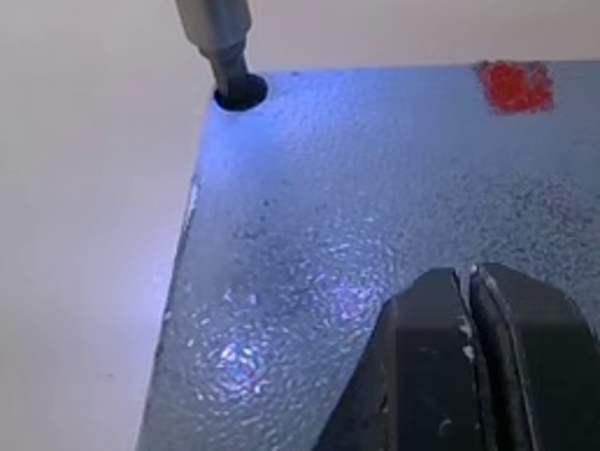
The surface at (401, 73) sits 135 mm from the camera.
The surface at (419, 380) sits 76 mm from the camera.
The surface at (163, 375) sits 106 mm from the camera.
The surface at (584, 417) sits 69 mm from the camera.
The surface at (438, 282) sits 100 mm from the camera.
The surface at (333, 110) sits 131 mm from the camera.
